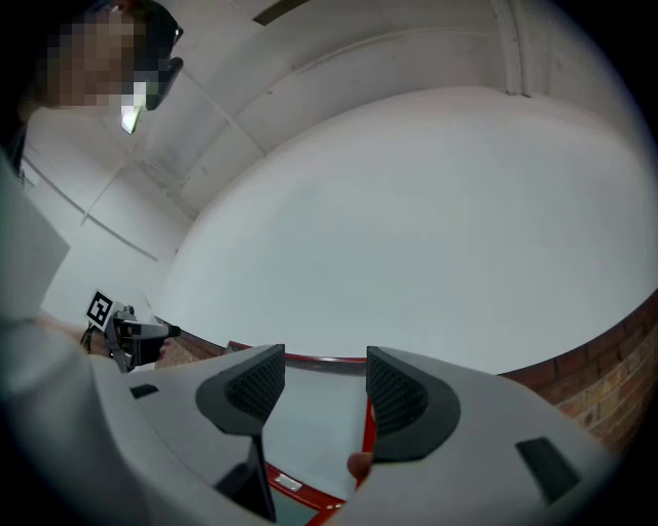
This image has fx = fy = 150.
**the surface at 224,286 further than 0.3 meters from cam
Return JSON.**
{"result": true}

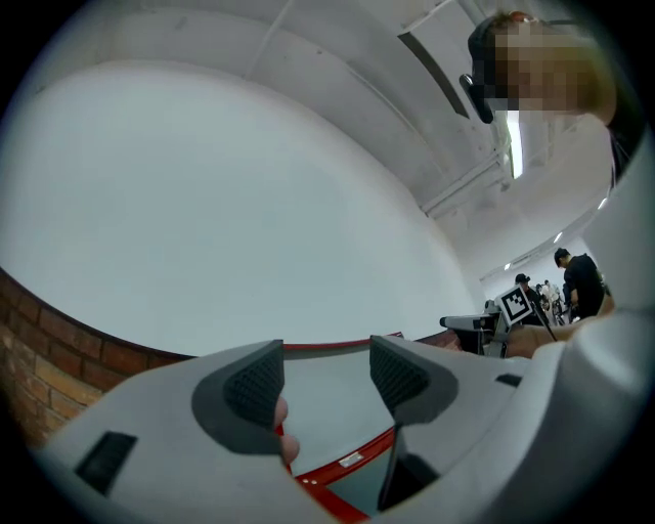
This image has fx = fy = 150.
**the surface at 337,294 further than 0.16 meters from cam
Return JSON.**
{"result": true}

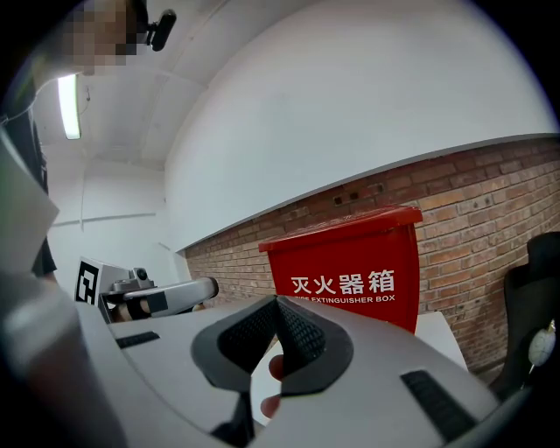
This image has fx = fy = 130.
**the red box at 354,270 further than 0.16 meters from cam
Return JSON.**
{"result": true}

